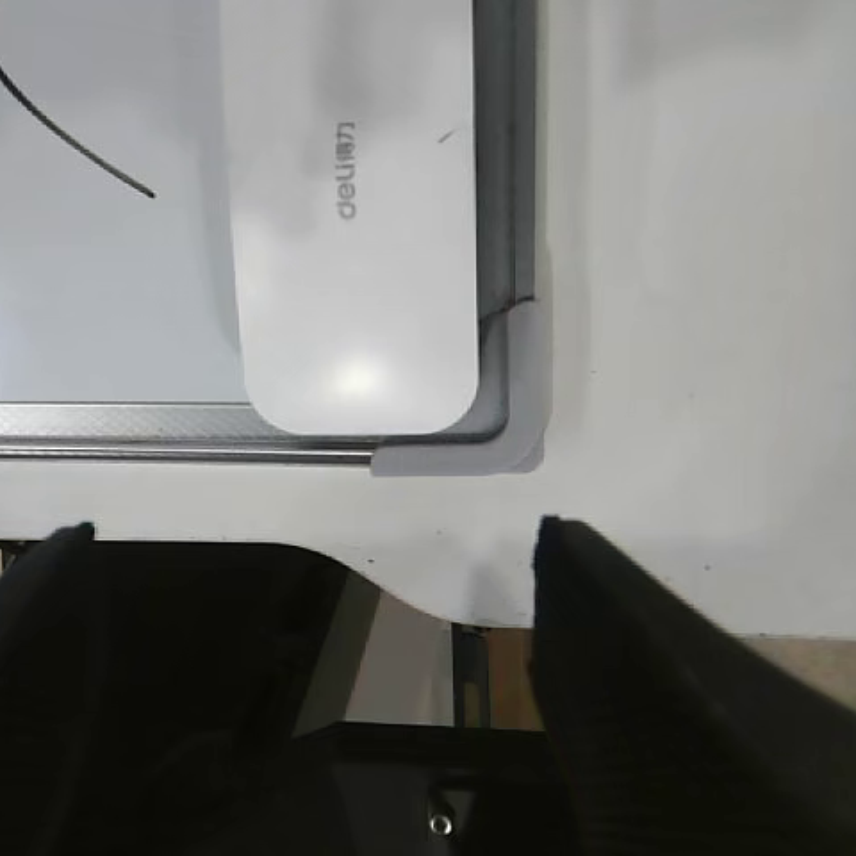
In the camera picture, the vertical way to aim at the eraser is up.
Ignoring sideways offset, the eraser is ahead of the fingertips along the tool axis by 0.11m.
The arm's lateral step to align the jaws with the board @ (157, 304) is 0.04m to the left.
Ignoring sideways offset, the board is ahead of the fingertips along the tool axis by 0.14m.
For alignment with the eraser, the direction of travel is right.
